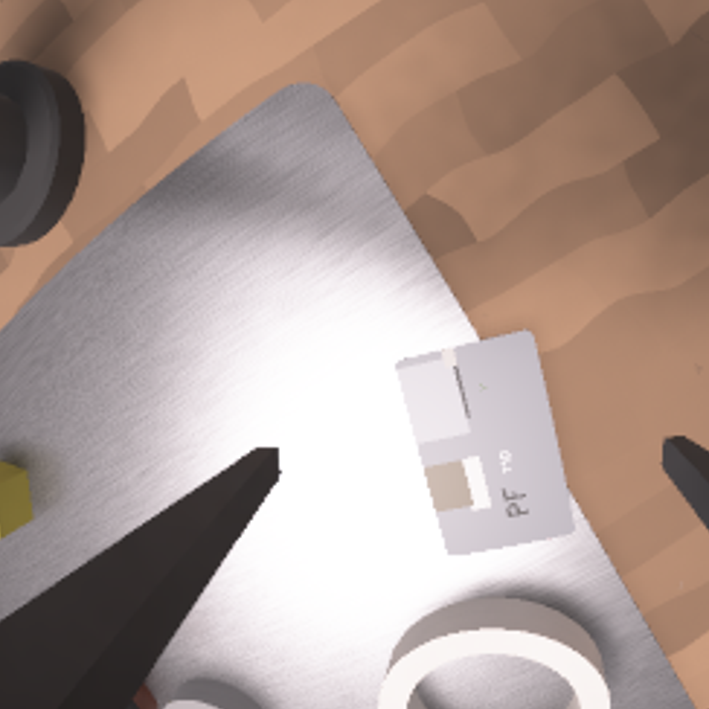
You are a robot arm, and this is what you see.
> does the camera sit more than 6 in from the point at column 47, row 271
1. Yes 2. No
1
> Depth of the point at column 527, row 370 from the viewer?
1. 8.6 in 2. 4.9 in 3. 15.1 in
1
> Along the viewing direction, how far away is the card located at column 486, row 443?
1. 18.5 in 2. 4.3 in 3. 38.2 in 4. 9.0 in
4
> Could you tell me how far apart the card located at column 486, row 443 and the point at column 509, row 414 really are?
0.6 in.
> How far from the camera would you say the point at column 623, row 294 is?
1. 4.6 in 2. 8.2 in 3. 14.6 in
2
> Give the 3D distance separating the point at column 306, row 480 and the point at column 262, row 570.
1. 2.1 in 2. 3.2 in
1
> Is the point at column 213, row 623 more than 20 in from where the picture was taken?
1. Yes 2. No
2
